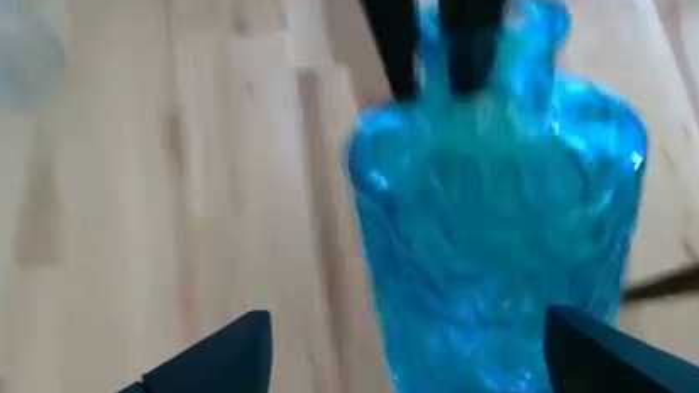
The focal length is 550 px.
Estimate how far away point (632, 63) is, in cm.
44.6
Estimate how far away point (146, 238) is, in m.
0.395
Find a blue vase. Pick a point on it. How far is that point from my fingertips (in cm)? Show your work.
Where the fingertips would meet: pixel (413, 330), depth ≈ 10.9 cm
Blue vase: pixel (496, 175), depth ≈ 10.5 cm
Forward = object depth - fingertip depth = 10.5 - 10.9 = -0.4 cm
Right of the fingertips ≈ 1.6 cm
Down from the fingertips ≈ -3.0 cm
Straight-line distance = √(forward² + right² + down²) = √((-0.4)² + 1.6² + (-3.0)²) = 3.4 cm
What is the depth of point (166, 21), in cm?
44.7
